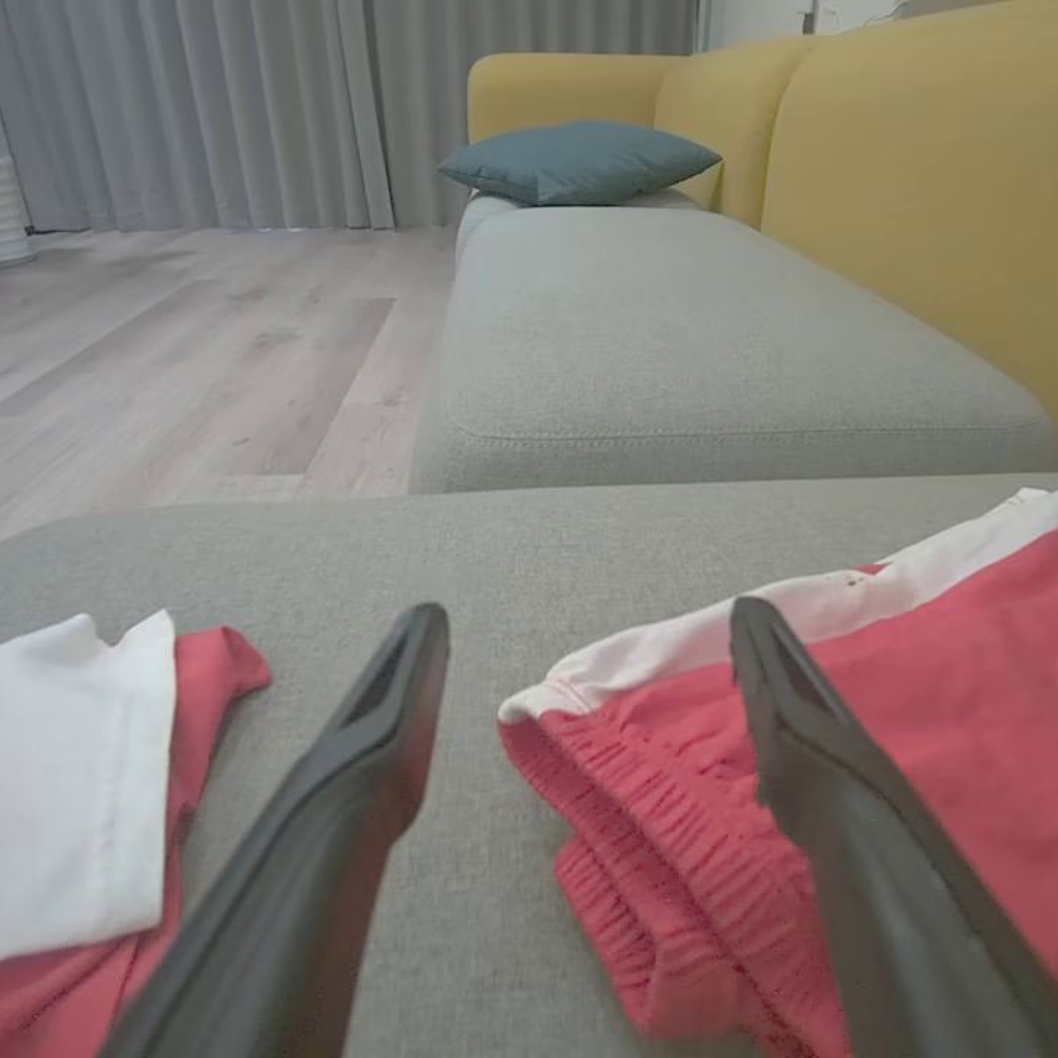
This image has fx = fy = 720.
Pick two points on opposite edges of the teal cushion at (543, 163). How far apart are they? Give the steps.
Physical span ≈ 65.3 cm
Edge pixels: (441, 163), (719, 163)
Span in the image = 719 − 441 = 278 px
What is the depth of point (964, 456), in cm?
58.7
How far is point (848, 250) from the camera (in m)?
1.079
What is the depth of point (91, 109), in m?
3.034
